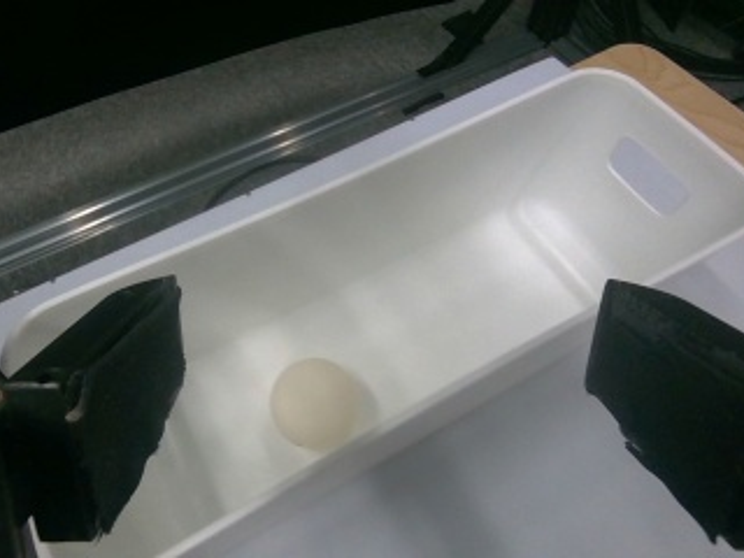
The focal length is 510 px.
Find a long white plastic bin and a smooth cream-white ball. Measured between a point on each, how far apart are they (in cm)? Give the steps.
Long white plastic bin: pixel (421, 275), depth: about 28.4 cm
Smooth cream-white ball: pixel (315, 398), depth: about 25.5 cm
Difference in the image plane: about 8.6 cm
Depth difference = 28.4 - 25.5 = 2.9 cm
Straight-line distance = sqrt(difference in the image plane^2 + depth difference^2) = sqrt(8.6^2 + 2.9^2) = 9.1 cm
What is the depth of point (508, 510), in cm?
22.7
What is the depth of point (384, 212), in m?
0.24
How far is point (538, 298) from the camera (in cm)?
27.4
